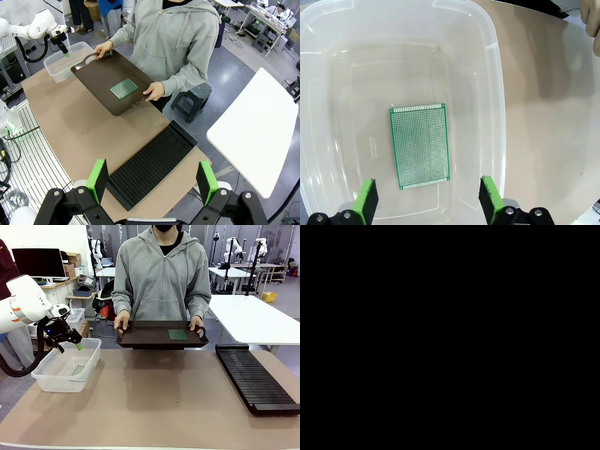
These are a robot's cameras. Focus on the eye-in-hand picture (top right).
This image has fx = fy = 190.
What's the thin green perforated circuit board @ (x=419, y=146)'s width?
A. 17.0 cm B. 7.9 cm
B. 7.9 cm
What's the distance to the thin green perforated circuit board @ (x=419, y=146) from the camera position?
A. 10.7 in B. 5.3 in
A. 10.7 in
